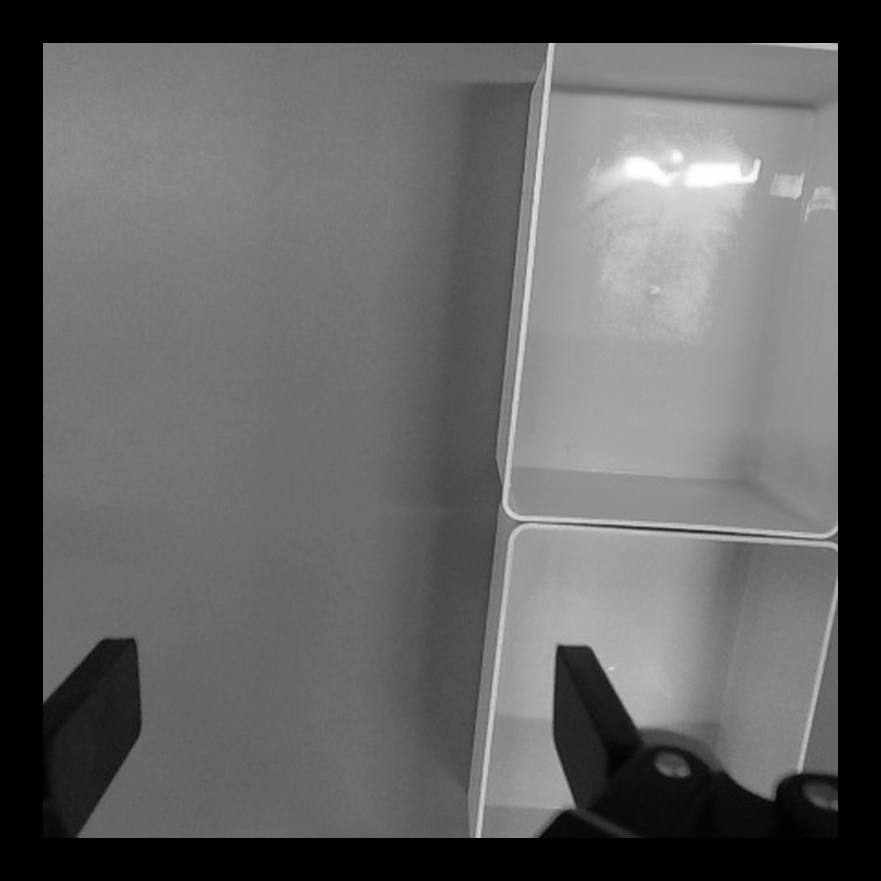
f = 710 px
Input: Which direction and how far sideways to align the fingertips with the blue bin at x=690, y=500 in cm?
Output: 23.7 to the right
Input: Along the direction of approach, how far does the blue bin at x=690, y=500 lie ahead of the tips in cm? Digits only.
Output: 36.9
